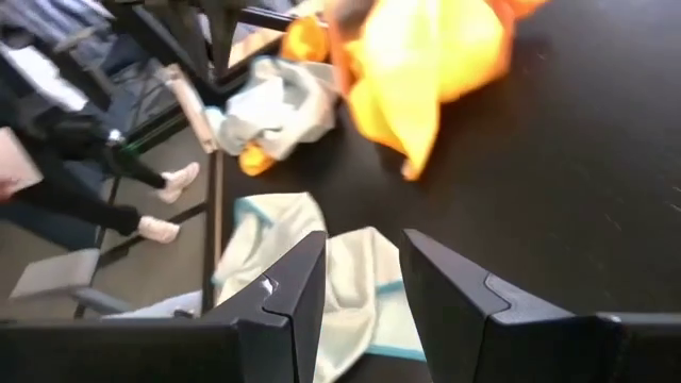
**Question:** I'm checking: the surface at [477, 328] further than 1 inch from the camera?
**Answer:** yes

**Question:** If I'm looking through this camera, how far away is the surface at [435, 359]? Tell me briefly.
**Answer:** Roughly 3.3 inches.

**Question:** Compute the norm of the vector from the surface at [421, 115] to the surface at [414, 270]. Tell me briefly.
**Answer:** Roughly 10.7 inches in a straight line.

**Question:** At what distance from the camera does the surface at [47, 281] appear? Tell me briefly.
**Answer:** I'd estimate 32.7 inches.

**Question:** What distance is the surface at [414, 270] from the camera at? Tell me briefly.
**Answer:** It's 3.7 inches away.

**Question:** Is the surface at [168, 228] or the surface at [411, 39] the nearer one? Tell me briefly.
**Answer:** The surface at [411, 39] is closer.

